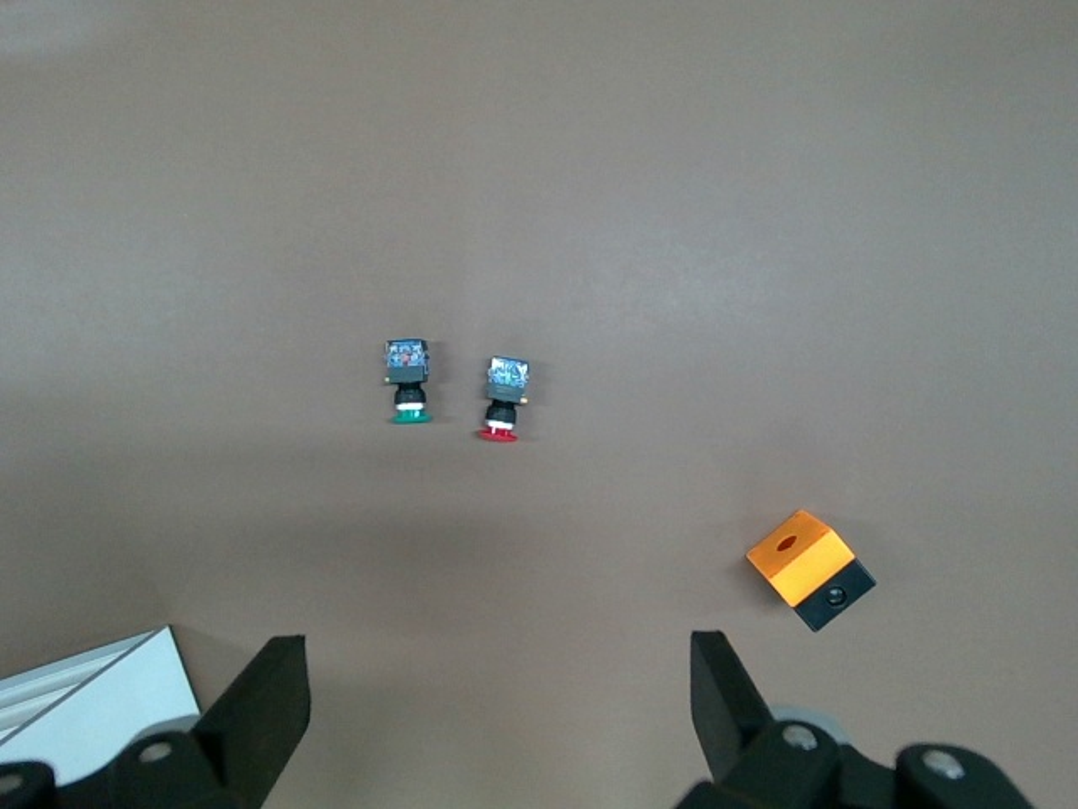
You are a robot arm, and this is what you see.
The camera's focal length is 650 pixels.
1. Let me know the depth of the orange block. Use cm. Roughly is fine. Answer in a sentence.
The depth is 57 centimeters.
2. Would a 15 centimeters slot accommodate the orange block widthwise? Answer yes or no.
yes
